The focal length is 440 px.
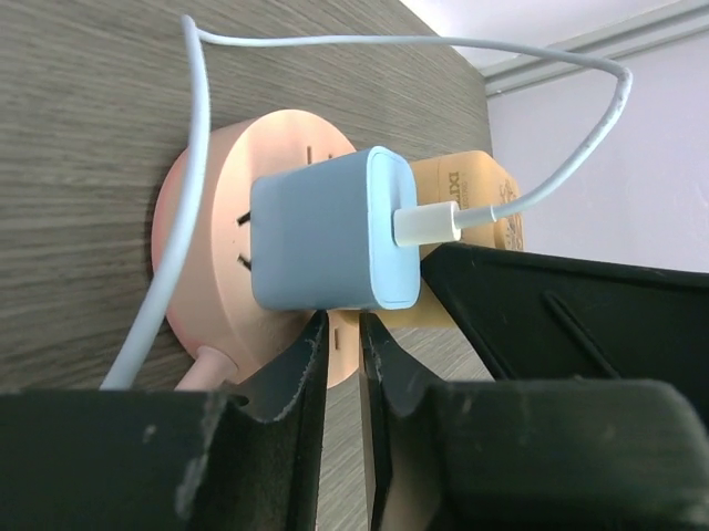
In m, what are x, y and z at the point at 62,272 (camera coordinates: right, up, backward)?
(-0.077, -0.001, -0.113)

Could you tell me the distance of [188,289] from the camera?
12.3cm

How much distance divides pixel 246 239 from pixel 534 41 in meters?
0.44

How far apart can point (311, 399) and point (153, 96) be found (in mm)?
113

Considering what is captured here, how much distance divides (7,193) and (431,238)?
4.14 inches

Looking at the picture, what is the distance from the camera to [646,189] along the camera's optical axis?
1.449 ft

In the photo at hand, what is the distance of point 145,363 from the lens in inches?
5.08

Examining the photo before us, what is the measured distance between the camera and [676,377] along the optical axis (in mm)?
99

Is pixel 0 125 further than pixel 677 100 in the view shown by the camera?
No

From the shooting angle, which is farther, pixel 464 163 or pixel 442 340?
pixel 442 340

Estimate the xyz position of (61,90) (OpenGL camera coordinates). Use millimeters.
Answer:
(-79, 48, -116)

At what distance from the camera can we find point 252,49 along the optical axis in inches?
7.02

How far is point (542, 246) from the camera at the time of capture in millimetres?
500

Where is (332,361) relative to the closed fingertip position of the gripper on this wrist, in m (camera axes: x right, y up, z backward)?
(-0.005, -0.015, -0.007)

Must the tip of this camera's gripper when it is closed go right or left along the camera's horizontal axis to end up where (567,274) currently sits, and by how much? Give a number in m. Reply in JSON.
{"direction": "right", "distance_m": 0.059}

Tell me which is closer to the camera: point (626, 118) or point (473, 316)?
point (473, 316)

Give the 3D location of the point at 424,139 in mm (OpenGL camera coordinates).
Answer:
(51, 94, -320)

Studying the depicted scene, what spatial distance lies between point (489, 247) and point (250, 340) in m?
0.08

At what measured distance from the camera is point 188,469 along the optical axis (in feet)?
0.10

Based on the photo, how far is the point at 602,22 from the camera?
0.41 meters

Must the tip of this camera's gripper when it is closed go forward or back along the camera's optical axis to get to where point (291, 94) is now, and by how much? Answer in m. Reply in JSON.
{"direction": "forward", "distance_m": 0.048}

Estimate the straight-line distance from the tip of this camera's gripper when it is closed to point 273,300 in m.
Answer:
0.03

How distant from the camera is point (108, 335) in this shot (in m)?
0.12

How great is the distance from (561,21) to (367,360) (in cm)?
43.4

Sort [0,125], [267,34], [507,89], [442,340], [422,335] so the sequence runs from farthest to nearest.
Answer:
1. [507,89]
2. [442,340]
3. [422,335]
4. [267,34]
5. [0,125]

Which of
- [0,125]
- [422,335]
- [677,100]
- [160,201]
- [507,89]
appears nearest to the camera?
[0,125]

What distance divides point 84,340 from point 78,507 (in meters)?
0.10
